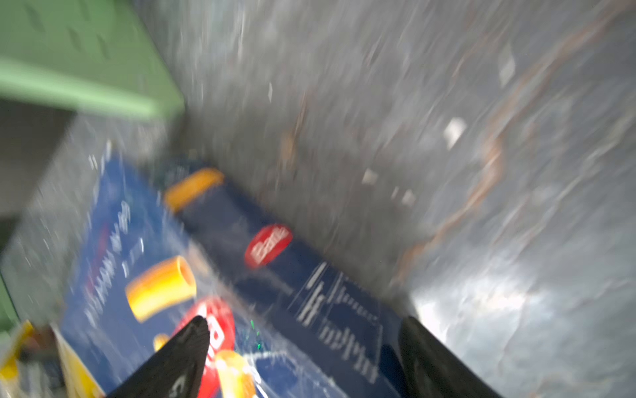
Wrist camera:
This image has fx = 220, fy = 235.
Input: Farther one, the surface at (383, 25) or the surface at (199, 377)?
Output: The surface at (383, 25).
Input: Tell me how far into the scene the surface at (53, 95) sits, measured from the camera. Answer in meters.
Output: 0.116 metres.
Input: Roughly how much farther back than the surface at (369, 99) is the surface at (180, 63) (meters)?
Output: 0.050 metres.
Input: Work out how far the surface at (269, 268) is from the camera's viewpoint. Answer in meters.
Output: 0.119 metres.
Input: How far does the surface at (303, 199) lie from the point of view of this shot (meters)?
Output: 0.151 metres.
Input: Estimate the distance that separates the surface at (303, 199) and the surface at (180, 63). Answer in meters.
Output: 0.144 metres.
